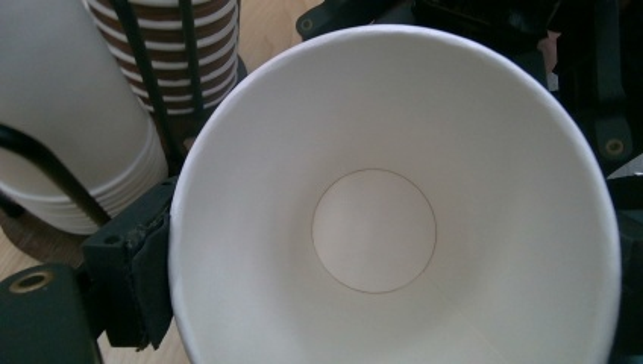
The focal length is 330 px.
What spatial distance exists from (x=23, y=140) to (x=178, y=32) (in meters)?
0.108

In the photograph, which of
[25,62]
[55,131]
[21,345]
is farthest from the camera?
[55,131]

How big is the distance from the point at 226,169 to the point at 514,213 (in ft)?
0.239

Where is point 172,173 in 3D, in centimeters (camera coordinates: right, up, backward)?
(-9.9, 0.6, -21.7)

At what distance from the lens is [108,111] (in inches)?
5.57

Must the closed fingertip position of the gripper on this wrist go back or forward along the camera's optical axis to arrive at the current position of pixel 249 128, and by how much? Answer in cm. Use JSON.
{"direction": "back", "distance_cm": 3.3}

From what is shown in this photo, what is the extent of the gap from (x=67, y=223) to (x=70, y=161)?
5.6 cm

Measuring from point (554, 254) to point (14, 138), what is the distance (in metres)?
0.146

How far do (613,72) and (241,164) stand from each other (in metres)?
0.122

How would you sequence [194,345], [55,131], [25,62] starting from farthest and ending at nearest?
[55,131] → [25,62] → [194,345]

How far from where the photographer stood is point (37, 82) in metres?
0.110

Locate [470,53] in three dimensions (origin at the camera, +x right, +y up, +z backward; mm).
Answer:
(32, 28, -71)

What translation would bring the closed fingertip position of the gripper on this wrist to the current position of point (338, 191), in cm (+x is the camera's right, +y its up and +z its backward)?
(-0.3, 0.4, -0.8)

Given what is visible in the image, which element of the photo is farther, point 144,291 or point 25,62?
point 25,62

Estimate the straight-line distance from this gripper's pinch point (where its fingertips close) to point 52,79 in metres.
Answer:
0.112

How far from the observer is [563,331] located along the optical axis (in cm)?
6.7

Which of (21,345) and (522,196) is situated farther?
(522,196)

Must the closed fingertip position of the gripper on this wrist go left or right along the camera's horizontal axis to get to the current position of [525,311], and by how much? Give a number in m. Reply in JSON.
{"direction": "right", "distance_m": 0.038}

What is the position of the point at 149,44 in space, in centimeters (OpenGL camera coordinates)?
(-9.7, 7.7, -18.4)

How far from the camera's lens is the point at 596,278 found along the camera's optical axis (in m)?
0.063

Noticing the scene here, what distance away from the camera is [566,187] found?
2.72 inches

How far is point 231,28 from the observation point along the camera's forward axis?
0.209 metres

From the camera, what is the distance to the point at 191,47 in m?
0.187

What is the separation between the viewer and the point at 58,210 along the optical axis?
0.518ft

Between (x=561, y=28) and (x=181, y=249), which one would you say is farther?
(x=561, y=28)

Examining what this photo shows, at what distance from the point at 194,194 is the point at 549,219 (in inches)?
3.16

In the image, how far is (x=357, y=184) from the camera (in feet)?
0.398
